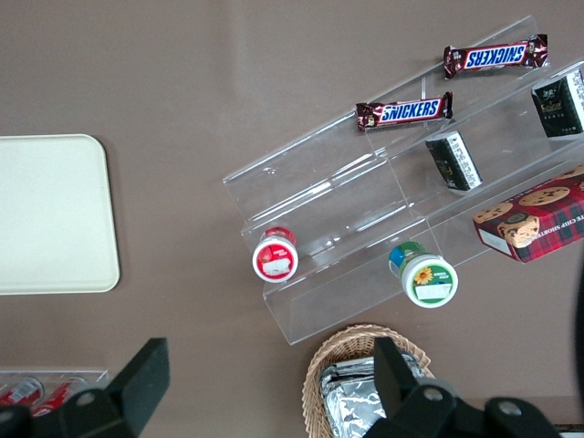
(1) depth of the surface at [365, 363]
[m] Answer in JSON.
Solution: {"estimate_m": 0.563}
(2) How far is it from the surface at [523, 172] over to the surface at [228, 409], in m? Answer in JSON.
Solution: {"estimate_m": 0.621}
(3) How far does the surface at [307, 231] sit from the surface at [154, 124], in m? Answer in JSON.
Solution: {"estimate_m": 0.286}
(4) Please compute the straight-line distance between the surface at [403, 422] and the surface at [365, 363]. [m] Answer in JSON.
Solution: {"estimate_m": 0.510}
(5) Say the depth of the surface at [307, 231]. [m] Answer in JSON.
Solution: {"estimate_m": 0.581}
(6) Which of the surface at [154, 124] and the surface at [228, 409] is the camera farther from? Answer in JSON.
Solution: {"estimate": "surface at [228, 409]"}
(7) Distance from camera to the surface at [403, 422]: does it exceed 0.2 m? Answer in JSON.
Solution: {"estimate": false}
